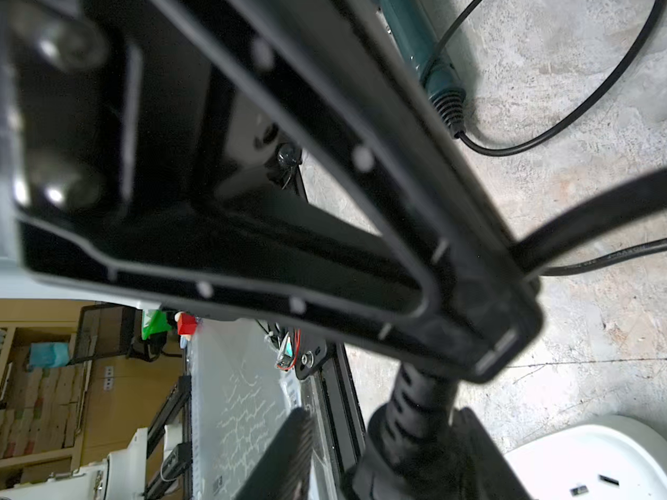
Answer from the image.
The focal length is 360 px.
The spot at pixel <548, 168> sits 20.5 centimetres from the camera.
When the spot at pixel <611, 71> and the spot at pixel <517, 311> are compared by camera distance, the farther is the spot at pixel <611, 71>.
The z-distance from the camera to the spot at pixel <569, 281> is 19.0 centimetres.
The spot at pixel <534, 147> is farther from the camera than the spot at pixel <659, 110> by 4.1 centimetres.
Measured in 3D, the distance from the spot at pixel <517, 311> to the spot at pixel <611, 71> is 21.3 centimetres.
The distance between the camera and the spot at pixel <656, 420> comes out to 15.4 centimetres.
